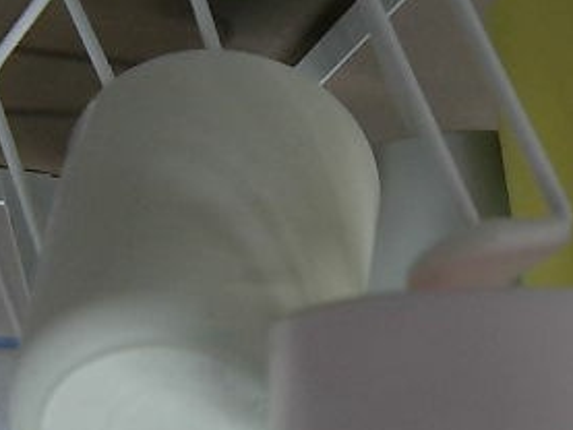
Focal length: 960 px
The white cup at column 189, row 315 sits 0.153 m from the camera.
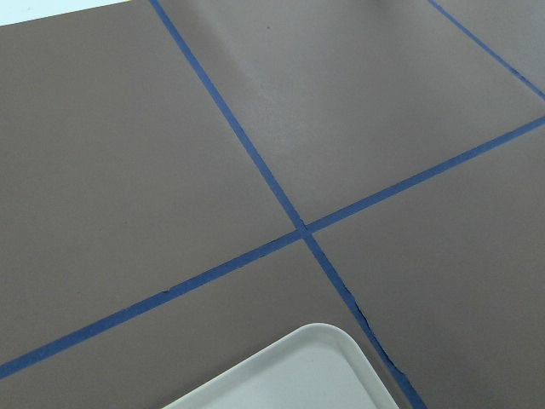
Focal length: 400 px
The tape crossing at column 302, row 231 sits 0.372 m from the camera.
